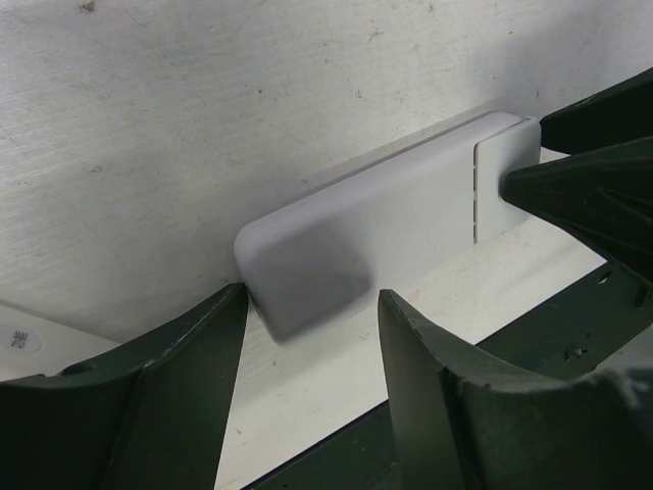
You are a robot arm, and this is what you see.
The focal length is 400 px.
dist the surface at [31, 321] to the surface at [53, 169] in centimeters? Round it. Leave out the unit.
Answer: 5
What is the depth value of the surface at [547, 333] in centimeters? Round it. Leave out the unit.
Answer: 30
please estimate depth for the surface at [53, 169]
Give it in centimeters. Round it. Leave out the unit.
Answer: 11
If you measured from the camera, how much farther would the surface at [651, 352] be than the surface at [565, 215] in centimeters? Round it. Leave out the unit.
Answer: 28
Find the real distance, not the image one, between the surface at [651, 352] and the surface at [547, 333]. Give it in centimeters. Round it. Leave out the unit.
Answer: 24
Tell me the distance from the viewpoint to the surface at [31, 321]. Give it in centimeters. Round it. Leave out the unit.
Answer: 12
